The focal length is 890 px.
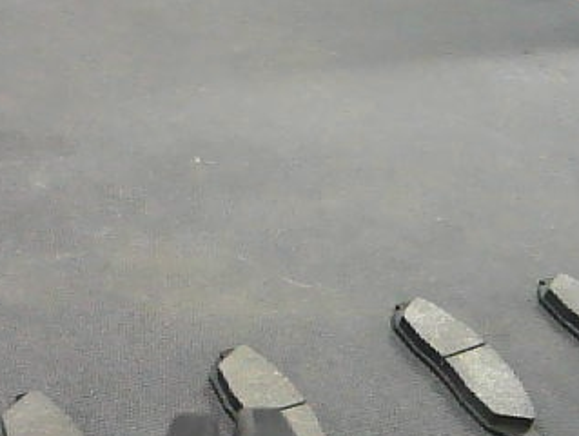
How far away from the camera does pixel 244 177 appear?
65.3cm

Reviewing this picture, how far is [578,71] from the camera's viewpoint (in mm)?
930

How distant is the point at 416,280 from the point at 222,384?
0.566 feet

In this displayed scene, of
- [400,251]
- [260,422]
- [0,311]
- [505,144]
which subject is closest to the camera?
[260,422]

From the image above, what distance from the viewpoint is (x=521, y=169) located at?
0.732m

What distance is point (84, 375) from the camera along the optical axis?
459mm

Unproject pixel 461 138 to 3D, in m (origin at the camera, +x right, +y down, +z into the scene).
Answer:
(0.143, -0.066, 0.764)

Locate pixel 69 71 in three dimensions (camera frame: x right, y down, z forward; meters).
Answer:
(-0.185, -0.123, 0.747)

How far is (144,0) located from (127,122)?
261 mm

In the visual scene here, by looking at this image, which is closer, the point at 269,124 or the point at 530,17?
the point at 269,124

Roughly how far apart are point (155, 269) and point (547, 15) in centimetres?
69.2

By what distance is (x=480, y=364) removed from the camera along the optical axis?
19.93 inches

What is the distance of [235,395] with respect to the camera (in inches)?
17.73

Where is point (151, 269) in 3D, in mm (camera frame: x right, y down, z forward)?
(-84, 32, 542)

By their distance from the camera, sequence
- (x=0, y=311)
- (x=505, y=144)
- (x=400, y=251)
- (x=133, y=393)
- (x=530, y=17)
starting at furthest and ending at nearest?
(x=530, y=17), (x=505, y=144), (x=400, y=251), (x=0, y=311), (x=133, y=393)

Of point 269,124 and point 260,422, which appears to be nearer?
point 260,422

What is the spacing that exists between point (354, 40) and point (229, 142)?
0.893 feet

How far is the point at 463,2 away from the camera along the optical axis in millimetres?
1055

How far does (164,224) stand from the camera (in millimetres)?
586

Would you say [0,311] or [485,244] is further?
[485,244]

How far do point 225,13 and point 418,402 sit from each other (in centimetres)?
54.1

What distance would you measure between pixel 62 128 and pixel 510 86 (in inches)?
17.08

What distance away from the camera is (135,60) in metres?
0.785
